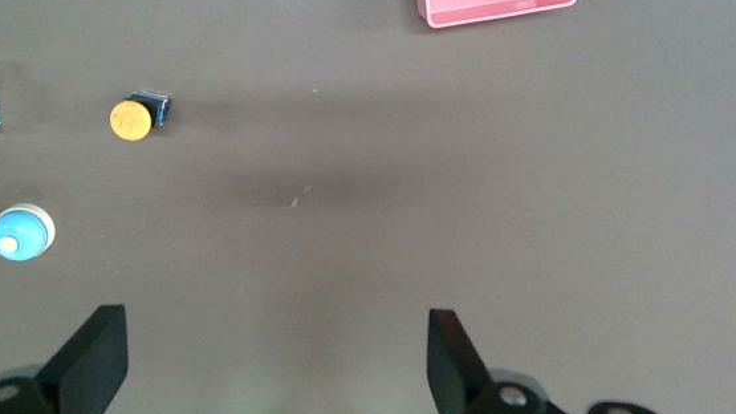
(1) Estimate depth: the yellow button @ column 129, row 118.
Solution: 0.497 metres
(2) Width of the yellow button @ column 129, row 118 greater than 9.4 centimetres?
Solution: no
